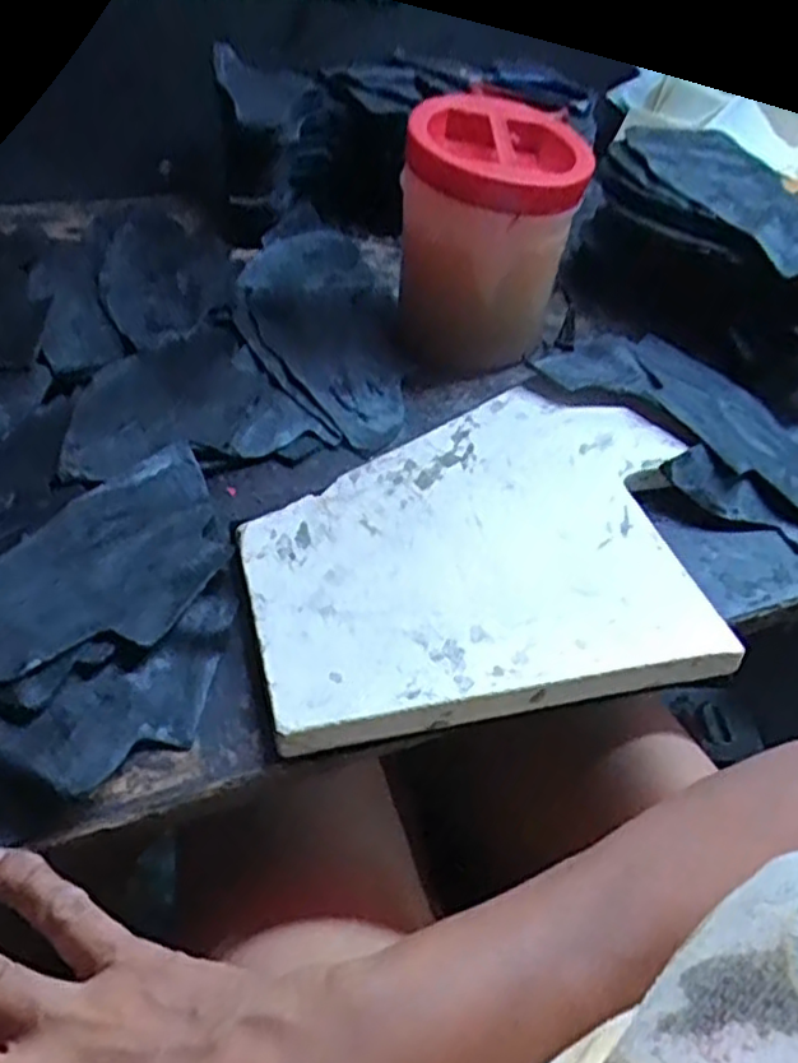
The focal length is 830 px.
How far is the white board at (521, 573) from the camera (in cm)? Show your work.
Opposite edges: (237, 532), (685, 449)
Actual size ≈ 24.3 cm
Apparent size = sqrt((685 - 237)^2 + (532 - 449)^2) = 456 px
Depth = focal length * actual size / apparent size = 830 * 24.3 / 456 = 44.2 cm
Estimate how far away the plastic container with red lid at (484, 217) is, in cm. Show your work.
Opposite edges: (482, 93), (482, 374)
Actual size ≈ 18.9 cm
Apparent size = 374 - 93 = 281 px
Depth = focal length * actual size / apparent size = 830 * 18.9 / 281 = 55.8 cm
